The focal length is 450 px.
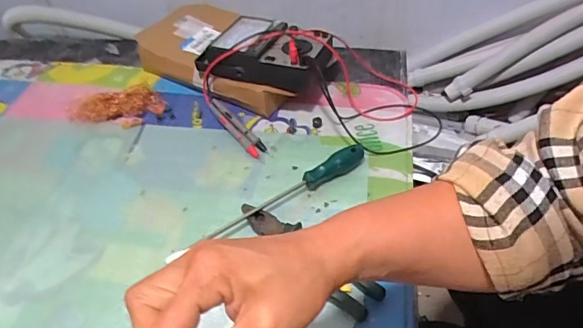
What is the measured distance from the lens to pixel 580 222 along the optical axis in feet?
0.94

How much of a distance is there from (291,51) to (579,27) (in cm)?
51.1

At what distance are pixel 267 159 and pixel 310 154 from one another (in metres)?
0.06

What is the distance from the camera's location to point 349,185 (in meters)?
0.60

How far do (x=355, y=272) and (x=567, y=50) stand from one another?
720mm

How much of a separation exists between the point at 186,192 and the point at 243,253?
1.181 ft

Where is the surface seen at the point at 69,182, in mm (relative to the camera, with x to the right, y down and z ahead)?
(-307, 26, 625)

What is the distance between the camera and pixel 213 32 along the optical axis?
2.550 feet

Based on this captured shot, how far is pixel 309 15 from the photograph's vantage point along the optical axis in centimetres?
92.9

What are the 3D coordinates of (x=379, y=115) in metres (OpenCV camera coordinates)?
(0.135, -0.074, 0.694)

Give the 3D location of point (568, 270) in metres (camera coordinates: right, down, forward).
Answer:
(0.185, 0.071, 0.302)

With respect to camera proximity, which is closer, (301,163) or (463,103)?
(301,163)

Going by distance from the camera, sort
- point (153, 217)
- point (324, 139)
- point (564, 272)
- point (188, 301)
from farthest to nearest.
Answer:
1. point (324, 139)
2. point (153, 217)
3. point (564, 272)
4. point (188, 301)

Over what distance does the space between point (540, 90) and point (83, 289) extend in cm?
83.2

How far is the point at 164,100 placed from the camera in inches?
29.41

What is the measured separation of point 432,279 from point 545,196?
0.09 meters

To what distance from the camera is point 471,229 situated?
0.29 meters

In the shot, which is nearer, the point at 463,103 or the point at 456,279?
the point at 456,279

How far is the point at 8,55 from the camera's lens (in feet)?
2.96

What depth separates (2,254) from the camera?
1.846 ft

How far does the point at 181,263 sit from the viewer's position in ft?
0.89

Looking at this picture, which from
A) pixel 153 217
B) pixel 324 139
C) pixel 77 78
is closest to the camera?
pixel 153 217

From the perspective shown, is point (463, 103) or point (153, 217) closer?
point (153, 217)
